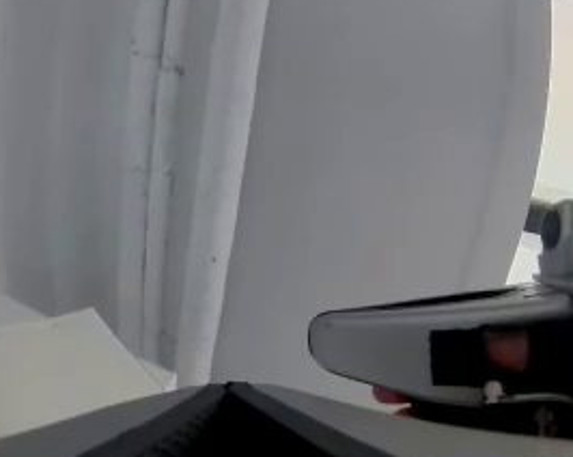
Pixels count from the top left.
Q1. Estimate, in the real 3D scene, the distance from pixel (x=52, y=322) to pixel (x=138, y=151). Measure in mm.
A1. 399 mm.

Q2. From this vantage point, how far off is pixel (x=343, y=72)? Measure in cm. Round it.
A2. 68 cm.

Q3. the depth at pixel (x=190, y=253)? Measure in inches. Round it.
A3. 24 in.

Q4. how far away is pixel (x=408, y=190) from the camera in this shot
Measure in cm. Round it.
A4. 72 cm.

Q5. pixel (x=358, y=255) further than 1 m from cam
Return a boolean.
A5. False

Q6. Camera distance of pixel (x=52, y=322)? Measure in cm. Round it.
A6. 27 cm.

